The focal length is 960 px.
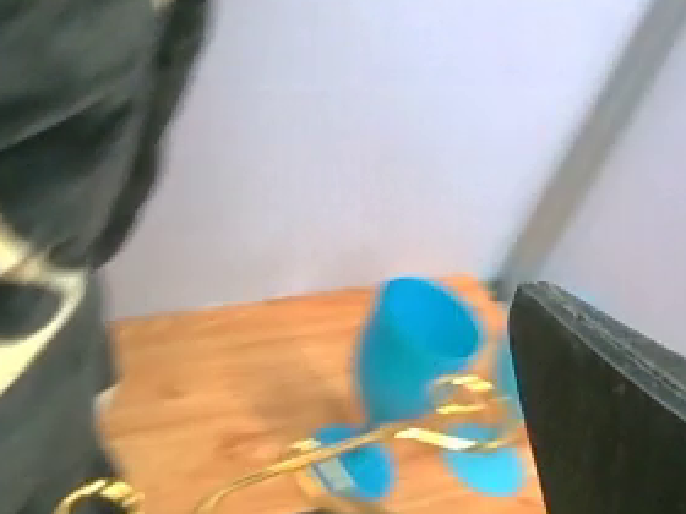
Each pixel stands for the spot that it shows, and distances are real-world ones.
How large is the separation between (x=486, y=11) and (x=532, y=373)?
2.325ft

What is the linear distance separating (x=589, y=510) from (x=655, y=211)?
34.32 inches

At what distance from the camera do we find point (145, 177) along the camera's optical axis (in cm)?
49.2

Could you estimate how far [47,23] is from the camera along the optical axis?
32.0cm

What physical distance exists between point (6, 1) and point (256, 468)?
522 millimetres

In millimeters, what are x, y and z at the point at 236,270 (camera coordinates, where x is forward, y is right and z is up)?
(868, -98, -11)

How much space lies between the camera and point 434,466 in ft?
2.721

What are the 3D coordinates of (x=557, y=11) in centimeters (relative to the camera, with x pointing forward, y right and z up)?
(85.2, 18.7, 21.8)

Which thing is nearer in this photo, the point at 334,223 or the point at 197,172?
the point at 197,172

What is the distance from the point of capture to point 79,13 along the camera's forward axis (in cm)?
33.3

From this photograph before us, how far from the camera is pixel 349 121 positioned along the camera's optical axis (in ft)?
2.671

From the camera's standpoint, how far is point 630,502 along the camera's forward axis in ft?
0.360

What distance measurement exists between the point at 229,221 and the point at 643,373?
724 millimetres

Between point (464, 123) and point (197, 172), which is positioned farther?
point (464, 123)

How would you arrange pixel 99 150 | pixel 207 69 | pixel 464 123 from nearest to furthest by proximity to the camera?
1. pixel 99 150
2. pixel 207 69
3. pixel 464 123

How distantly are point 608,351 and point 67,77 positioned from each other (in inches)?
10.46

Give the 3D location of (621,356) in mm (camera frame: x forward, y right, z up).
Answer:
(114, 31, -11)

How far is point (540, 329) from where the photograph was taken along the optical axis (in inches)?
5.56

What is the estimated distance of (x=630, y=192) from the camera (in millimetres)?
969

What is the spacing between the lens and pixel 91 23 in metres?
0.341

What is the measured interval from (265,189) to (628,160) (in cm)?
37.8

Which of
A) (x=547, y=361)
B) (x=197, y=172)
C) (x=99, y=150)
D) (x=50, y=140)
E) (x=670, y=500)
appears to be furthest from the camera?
(x=197, y=172)
